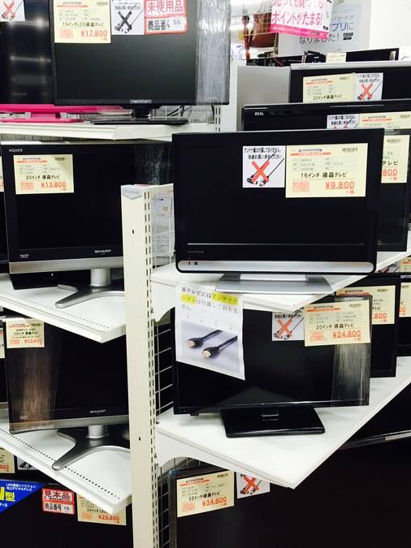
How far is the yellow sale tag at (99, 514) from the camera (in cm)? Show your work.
Edge pixels: (76, 508), (126, 515)
True size ≈ 16.0 cm
Size in pixels = √((126 − 76)² + (515 − 508)²) = 50 px
Focal length ≈ 610 px
Depth = focal length × true size / size in pixels = 610 × 16.0 / 50 = 195.2 cm
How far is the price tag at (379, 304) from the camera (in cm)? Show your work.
Edge pixels: (339, 292), (395, 292)
True size ≈ 14.0 cm
Size in pixels = 395 − 339 = 56 px
Depth = focal length × true size / size in pixels = 610 × 14.0 / 56 = 152.5 cm
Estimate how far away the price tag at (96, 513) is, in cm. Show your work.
Edge pixels: (76, 508), (126, 515)
True size ≈ 16.0 cm
Size in pixels = √((126 − 76)² + (515 − 508)²) = 50 px
Depth = focal length × true size / size in pixels = 610 × 16.0 / 50 = 195.2 cm
